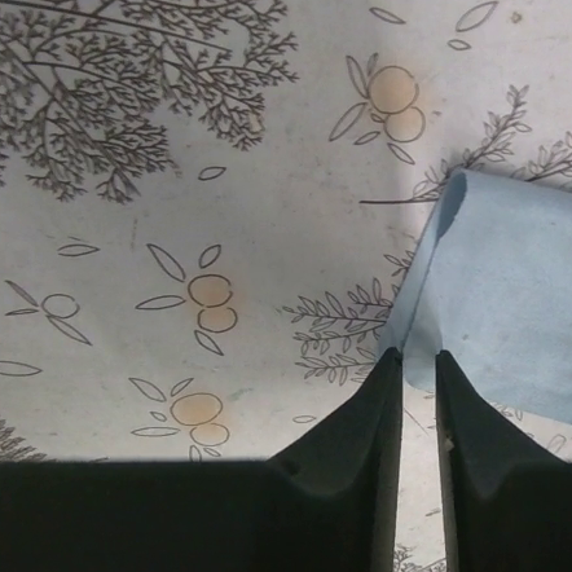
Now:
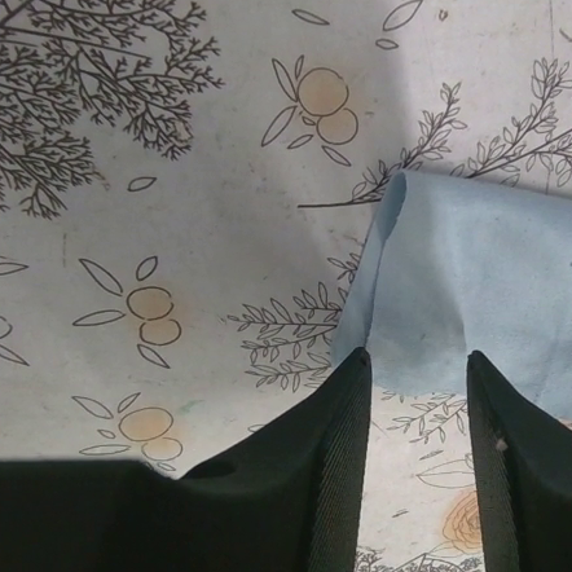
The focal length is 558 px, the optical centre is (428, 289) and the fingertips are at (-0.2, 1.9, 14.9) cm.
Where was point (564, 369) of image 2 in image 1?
out of view
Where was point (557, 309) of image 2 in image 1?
out of view
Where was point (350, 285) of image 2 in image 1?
[402, 282]
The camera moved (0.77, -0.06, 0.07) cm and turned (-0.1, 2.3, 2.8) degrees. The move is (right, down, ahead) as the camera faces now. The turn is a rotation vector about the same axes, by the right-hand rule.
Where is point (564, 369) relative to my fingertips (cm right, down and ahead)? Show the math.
Same point in image 1: out of view, so can't triangulate
Estimated depth: about 16.0 cm
Right of the camera = (x - centre x) * depth / focal length = (564 - 428) * 16.0 / 558 = 3.9 cm
Down from the camera = (y - centre y) * depth / focal length = (369 - 289) * 16.0 / 558 = 2.3 cm
Offset = (right, down, depth) - fingertips = (3.9, 2.3, 16.0) - (-0.2, 1.9, 14.9) = (4.1, 0.4, 1.1) cm
Between the fingers? maybe
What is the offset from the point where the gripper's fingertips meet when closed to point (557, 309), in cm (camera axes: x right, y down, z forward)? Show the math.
Same point in image 1: out of view, so can't triangulate
Estimated depth: about 15.1 cm
Right of the camera = (x - centre x) * depth / focal length = (557 - 428) * 15.1 / 558 = 3.5 cm
Down from the camera = (y - centre y) * depth / focal length = (309 - 289) * 15.1 / 558 = 0.5 cm
Offset = (right, down, depth) - fingertips = (3.5, 0.5, 15.1) - (-0.2, 1.9, 14.9) = (3.7, -1.4, 0.2) cm
Between the fingers? maybe
